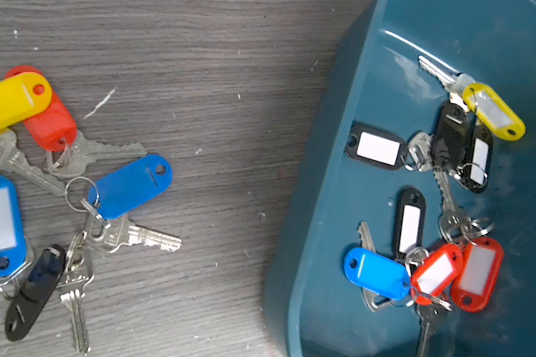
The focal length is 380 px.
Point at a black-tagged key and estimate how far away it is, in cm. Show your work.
Location: (35, 291)
Edge pixels: (7, 337), (62, 247)
Span in pixels = √((62 − 7)² + (337 − 247)²) = 105 px
True span ≈ 5.0 cm
Distance = focal length × true span ÷ span in pixels = 380 × 5.0 ÷ 105 = 18.1 cm
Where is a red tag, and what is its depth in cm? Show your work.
Location: (474, 285)
Edge pixels: (465, 310), (490, 238)
Span in pixels = √((490 − 465)² + (310 − 238)²) = 76 px
True span ≈ 4.8 cm
Distance = focal length × true span ÷ span in pixels = 380 × 4.8 ÷ 76 = 24.0 cm
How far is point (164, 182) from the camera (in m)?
0.214
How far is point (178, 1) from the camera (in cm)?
23.3
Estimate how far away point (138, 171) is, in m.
0.211
